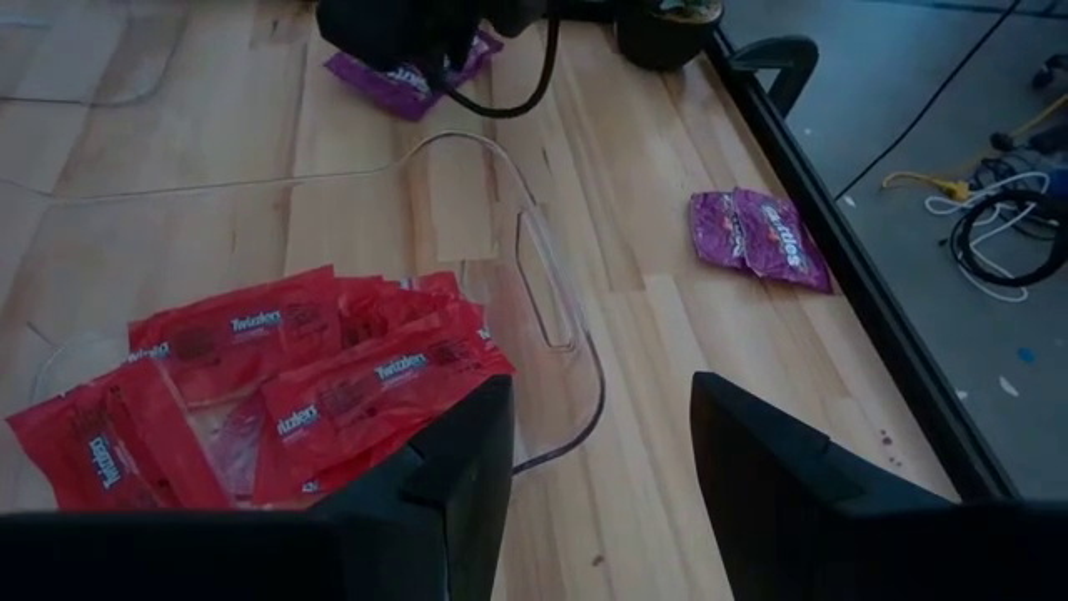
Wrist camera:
Input: What's the purple candy packet at (713, 216)'s width? No need to be exact.
Output: 4cm
Input: Need depth of the purple candy packet at (713, 216) from the camera. No need to be exact.
Output: 41cm
